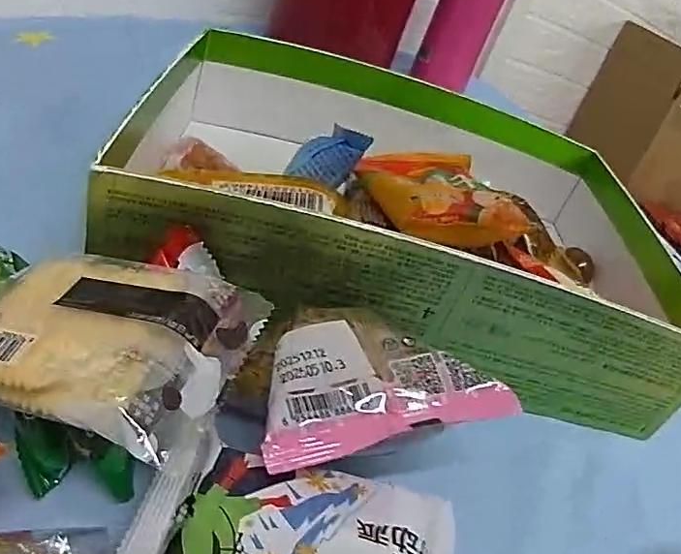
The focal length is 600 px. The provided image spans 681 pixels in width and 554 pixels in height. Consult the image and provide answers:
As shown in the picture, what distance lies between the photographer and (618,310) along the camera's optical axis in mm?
218

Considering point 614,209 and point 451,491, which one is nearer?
point 451,491

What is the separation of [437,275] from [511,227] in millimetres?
77

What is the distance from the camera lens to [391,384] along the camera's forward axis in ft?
0.559

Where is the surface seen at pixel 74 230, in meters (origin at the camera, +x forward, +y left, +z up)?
(0.268, 0.127, 0.027)

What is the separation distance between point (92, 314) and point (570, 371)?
0.189m

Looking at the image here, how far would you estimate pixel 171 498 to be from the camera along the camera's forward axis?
142 millimetres

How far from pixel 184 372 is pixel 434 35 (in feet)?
1.800

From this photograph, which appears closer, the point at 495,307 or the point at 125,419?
the point at 125,419

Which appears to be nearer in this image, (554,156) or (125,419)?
(125,419)

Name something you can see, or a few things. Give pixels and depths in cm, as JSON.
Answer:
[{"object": "pink-edged pack", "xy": [369, 381], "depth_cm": 16.9}, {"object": "pink bottle", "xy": [478, 2], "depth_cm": 56.2}, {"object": "cardboard box", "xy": [659, 110], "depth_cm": 74.6}, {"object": "pale biscuit pack", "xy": [99, 333], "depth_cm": 15.1}, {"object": "green box", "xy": [448, 304], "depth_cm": 21.9}]

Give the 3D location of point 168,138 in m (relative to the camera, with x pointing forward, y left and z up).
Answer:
(0.320, 0.095, 0.081)

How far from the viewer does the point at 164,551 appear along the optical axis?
0.444ft

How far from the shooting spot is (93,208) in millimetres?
193

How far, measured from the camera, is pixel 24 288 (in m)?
0.167

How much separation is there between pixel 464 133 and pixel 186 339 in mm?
290

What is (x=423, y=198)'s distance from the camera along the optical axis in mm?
264

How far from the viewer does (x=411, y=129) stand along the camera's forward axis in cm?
39.2
